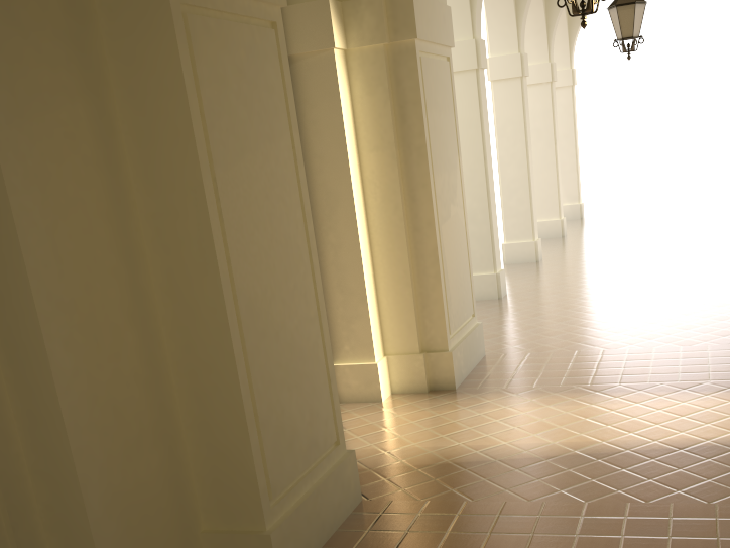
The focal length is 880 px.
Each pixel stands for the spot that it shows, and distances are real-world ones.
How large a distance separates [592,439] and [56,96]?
4962mm

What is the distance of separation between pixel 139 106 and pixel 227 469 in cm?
215

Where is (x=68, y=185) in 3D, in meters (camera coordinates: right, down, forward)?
(-1.51, -0.43, 4.74)

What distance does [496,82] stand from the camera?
58.7 feet

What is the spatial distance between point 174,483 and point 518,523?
7.75ft

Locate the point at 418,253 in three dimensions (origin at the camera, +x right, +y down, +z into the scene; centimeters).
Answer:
(57, -20, 949)

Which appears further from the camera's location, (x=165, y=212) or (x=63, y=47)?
(x=165, y=212)

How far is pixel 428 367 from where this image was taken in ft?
31.6

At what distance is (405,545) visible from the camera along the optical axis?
5846 mm

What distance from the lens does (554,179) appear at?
21.6 m

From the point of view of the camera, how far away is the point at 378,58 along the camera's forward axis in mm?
9193

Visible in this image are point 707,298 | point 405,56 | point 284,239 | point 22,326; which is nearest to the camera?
point 22,326

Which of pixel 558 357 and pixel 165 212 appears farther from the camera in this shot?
pixel 558 357

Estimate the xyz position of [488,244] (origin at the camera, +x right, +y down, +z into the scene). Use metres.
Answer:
(2.01, -0.46, 14.53)

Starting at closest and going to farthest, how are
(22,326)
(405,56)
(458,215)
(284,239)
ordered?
1. (22,326)
2. (284,239)
3. (405,56)
4. (458,215)

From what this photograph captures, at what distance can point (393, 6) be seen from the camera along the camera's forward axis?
9121 mm

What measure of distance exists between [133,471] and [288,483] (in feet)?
3.76

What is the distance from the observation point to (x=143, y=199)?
17.3 feet

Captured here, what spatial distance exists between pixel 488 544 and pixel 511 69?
1344cm

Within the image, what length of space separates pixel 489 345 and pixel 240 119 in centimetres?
653

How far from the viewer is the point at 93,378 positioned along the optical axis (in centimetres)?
474

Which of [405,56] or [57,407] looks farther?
[405,56]

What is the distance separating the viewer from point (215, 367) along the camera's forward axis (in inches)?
209
